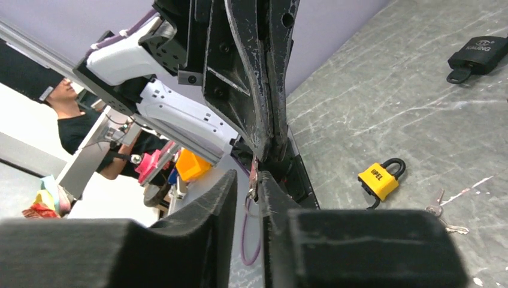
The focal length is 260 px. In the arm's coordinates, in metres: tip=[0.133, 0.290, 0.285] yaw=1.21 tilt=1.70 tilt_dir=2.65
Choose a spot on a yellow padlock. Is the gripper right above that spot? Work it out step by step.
Yellow padlock: pixel (380, 181)
Where the gripper would land: below the picture
Gap right in the picture ≈ 0.008 m
Gap up in the picture ≈ 0.148 m
Picture right, in the arm's axes = (cos(yaw), sin(yaw)) = (cos(1.21), sin(1.21)) = (0.353, 0.936)
Picture up, in the arm's axes = (-sin(yaw), cos(yaw)) = (-0.936, 0.353)
Move = gap right × picture right + gap up × picture up = 0.008 × (0.353, 0.936) + 0.148 × (-0.936, 0.353) = (-0.136, 0.060) m
Target = tip + move = (0.133, 0.290) + (-0.136, 0.060) = (-0.003, 0.350) m
Distance to move = √((-0.136)² + 0.060²) = 0.149 m
Lined up (within 0.02 m)? 0.149 ≥ 0.02, so no
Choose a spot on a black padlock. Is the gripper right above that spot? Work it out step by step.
Black padlock: pixel (477, 58)
Where the gripper would land: below the picture
Gap right in the picture ≈ 0.200 m
Gap up in the picture ≈ 0.250 m
Picture right, in the arm's axes = (cos(yaw), sin(yaw)) = (cos(1.21), sin(1.21)) = (0.353, 0.936)
Picture up, in the arm's axes = (-sin(yaw), cos(yaw)) = (-0.936, 0.353)
Move = gap right × picture right + gap up × picture up = 0.200 × (0.353, 0.936) + 0.250 × (-0.936, 0.353) = (-0.163, 0.275) m
Target = tip + move = (0.133, 0.290) + (-0.163, 0.275) = (-0.030, 0.565) m
Distance to move = √((-0.163)² + 0.275²) = 0.320 m
Lined up (within 0.02 m)? 0.320 ≥ 0.02, so no
